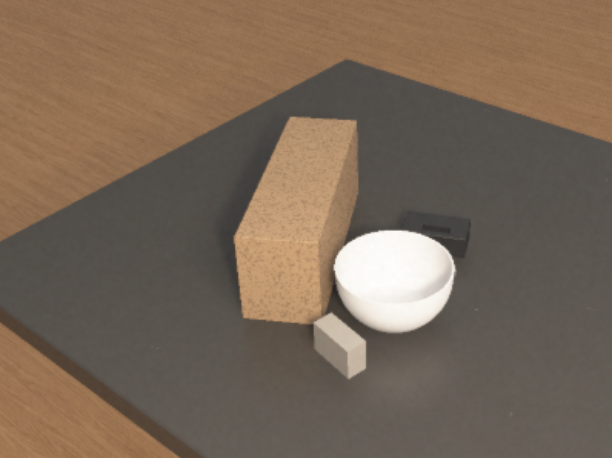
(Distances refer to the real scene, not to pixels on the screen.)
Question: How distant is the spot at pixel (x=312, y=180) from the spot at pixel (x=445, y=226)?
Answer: Around 16 cm

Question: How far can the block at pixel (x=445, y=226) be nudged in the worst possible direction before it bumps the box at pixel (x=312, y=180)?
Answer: Around 6 cm

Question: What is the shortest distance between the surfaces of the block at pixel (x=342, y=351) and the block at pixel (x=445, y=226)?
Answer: Around 16 cm

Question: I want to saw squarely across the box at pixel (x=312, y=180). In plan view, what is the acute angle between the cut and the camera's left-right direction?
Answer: Around 13 deg

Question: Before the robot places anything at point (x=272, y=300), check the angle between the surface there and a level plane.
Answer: Around 90 deg

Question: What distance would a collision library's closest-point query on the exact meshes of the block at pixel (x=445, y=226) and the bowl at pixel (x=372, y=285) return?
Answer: Around 5 cm

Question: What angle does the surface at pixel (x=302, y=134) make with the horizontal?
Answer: Around 0 deg

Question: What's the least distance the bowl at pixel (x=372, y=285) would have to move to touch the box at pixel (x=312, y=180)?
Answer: Around 1 cm

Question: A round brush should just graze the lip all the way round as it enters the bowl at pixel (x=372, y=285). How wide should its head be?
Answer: Around 11 cm

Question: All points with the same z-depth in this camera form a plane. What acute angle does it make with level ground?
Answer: Around 54 deg

